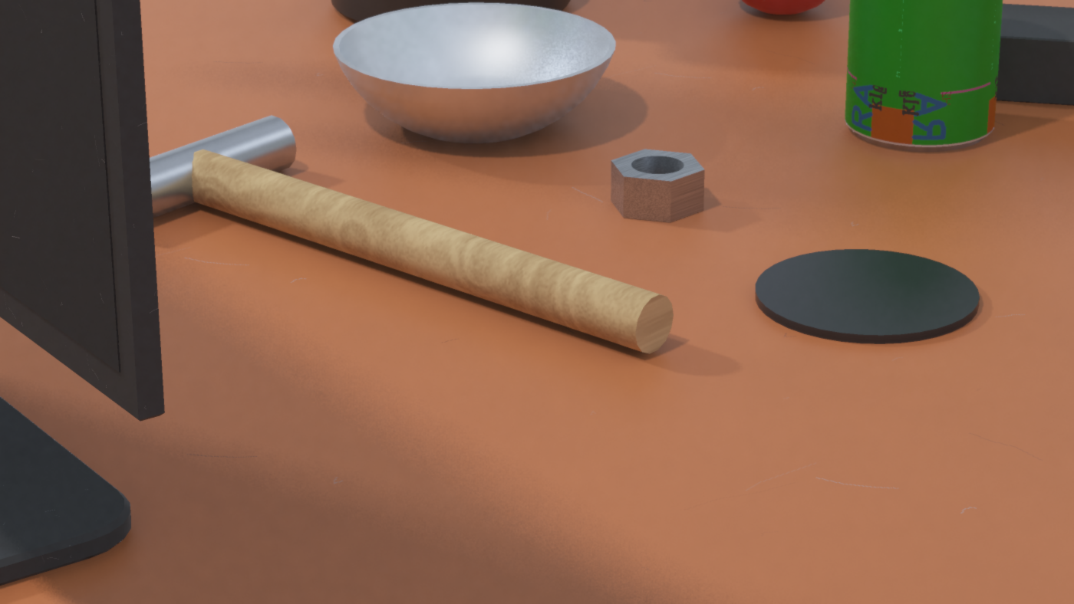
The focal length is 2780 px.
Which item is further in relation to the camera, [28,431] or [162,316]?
[162,316]

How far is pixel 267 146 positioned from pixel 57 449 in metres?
0.31

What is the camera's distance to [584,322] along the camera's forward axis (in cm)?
113.6

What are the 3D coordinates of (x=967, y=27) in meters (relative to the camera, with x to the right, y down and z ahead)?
(0.206, -0.132, 1.329)

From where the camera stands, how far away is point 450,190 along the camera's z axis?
1307 mm

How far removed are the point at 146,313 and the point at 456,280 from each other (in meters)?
0.44

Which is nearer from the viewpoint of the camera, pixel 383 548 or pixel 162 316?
pixel 383 548

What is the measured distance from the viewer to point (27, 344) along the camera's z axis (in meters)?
1.14

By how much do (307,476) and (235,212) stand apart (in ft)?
0.86

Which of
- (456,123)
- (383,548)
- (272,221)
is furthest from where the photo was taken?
(456,123)

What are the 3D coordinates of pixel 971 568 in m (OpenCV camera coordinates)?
(0.151, 0.093, 0.964)

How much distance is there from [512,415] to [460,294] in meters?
0.12

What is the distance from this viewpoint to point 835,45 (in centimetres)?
151.1

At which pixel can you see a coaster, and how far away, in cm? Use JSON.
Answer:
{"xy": [867, 296], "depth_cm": 117.7}

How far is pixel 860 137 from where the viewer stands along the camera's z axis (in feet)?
4.50

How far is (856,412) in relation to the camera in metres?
1.08

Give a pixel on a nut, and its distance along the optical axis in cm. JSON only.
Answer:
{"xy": [657, 185], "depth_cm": 126.2}

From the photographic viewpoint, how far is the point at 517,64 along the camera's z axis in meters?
1.43

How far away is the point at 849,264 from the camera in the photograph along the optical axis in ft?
3.97
